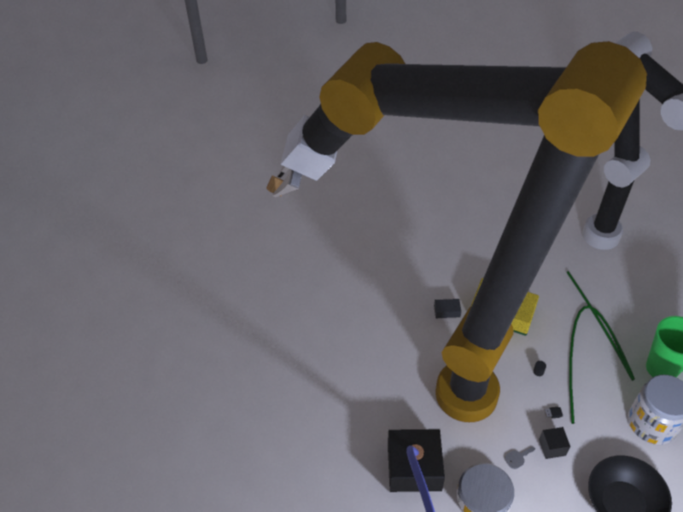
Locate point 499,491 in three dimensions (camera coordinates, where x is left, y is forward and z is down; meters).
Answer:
(-0.240, 1.180, 0.358)

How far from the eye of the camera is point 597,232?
150.4 cm

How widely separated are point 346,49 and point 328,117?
102.3 cm

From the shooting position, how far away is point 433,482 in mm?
1189

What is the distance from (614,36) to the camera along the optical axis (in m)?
1.960

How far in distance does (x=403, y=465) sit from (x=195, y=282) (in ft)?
1.802

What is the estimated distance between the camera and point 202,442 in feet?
4.190

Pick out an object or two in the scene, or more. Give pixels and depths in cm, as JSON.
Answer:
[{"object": "block", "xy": [447, 308], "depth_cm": 141.5}]

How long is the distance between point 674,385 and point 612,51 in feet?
2.159

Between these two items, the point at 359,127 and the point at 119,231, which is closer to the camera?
the point at 359,127

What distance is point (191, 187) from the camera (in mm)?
1648

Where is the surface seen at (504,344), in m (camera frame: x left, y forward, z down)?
(-0.249, 1.183, 0.134)

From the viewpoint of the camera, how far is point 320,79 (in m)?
1.870

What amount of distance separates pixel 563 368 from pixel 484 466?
10.13 inches

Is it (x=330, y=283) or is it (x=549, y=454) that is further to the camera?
(x=330, y=283)

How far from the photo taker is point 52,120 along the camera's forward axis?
179.1 centimetres

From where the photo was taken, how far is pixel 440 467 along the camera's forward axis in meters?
1.186

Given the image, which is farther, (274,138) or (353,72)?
(274,138)
